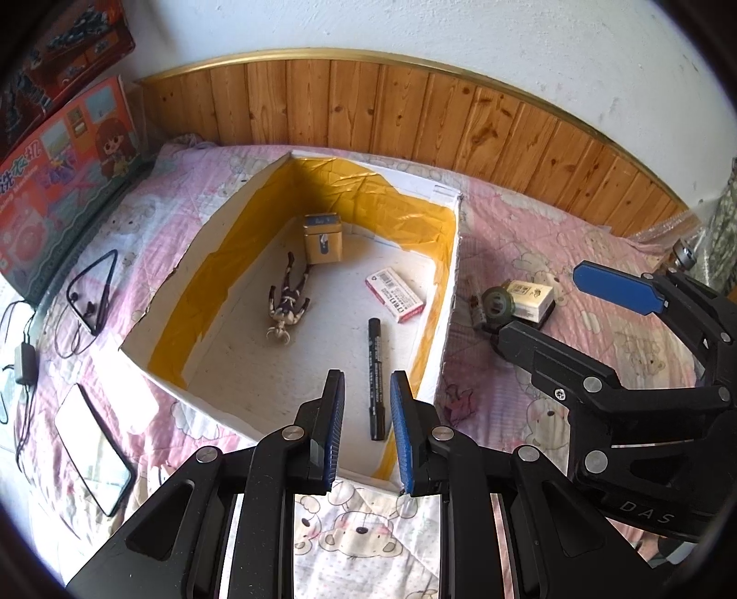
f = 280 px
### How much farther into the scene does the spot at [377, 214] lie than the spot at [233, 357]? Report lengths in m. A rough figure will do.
Around 0.06 m.

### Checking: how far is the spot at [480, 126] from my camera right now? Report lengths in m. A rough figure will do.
Around 0.43 m.

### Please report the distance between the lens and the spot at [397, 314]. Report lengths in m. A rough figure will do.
Around 0.30 m.

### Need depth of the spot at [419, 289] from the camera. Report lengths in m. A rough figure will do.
Around 0.32 m.

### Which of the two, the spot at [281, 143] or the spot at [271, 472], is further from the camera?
The spot at [281, 143].

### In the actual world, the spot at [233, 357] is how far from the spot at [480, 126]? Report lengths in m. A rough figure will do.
Around 0.56 m.

